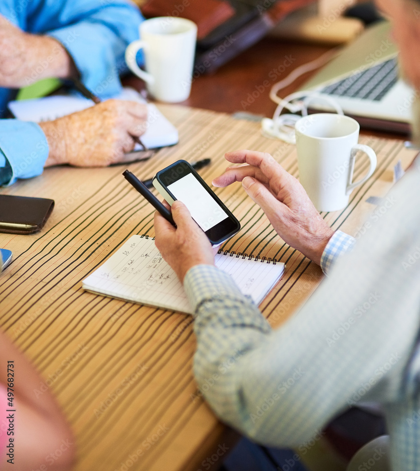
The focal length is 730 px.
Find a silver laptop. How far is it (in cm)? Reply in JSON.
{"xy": [367, 82], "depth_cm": 99.0}
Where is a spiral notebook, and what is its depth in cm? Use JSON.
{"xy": [163, 282], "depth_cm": 69.2}
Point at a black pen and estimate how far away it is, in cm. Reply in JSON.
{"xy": [96, 101], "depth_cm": 93.8}
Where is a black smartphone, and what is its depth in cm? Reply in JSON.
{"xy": [197, 200], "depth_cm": 72.3}
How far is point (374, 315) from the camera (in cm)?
57.0
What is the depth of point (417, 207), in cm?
56.8
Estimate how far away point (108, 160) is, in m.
0.86
